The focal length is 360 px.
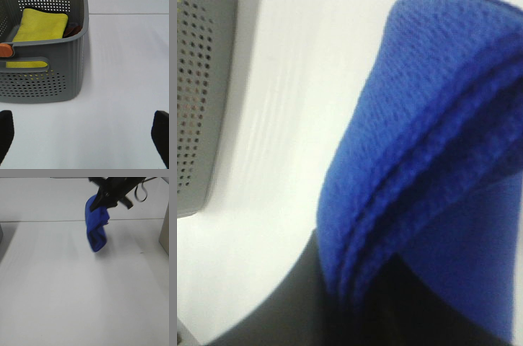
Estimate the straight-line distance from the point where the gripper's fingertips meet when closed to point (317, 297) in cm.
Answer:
4.3

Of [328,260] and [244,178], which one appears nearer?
[328,260]

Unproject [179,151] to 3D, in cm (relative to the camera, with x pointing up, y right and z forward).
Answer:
(2.7, -20.8, 43.8)

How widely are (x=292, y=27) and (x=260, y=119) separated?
10.8 centimetres

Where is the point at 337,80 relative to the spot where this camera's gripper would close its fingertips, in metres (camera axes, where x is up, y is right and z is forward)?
(0.115, -0.009, 0.219)

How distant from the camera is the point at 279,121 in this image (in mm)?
393

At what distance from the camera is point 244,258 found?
44.7 cm

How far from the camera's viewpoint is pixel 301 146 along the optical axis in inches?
14.79

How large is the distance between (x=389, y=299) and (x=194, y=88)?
41.5cm

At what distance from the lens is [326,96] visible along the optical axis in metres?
0.350

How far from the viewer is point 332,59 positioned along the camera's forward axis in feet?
1.122

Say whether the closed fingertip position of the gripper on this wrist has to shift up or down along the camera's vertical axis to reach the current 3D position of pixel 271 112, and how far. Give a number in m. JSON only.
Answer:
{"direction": "up", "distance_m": 0.095}

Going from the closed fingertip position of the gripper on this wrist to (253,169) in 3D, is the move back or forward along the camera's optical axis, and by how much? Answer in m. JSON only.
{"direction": "forward", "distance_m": 0.305}

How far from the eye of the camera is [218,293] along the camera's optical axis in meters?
0.486

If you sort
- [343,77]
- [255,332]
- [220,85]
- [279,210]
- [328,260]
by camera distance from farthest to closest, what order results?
[220,85], [279,210], [343,77], [328,260], [255,332]

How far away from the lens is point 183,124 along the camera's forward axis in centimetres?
43.0

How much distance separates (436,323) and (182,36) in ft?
1.387

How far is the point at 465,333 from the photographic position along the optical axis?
0.065 m

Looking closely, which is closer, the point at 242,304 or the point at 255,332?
the point at 255,332

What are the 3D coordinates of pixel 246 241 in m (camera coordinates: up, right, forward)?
(-0.083, -0.126, 0.442)

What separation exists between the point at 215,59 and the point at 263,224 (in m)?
0.206

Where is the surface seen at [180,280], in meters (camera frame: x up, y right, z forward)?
(-0.159, -0.253, 0.543)

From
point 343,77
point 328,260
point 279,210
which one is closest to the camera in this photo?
point 328,260

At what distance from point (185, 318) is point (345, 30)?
0.469 meters

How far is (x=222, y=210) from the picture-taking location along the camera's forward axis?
0.471m

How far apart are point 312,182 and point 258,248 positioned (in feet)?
0.397

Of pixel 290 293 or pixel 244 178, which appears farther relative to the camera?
pixel 244 178
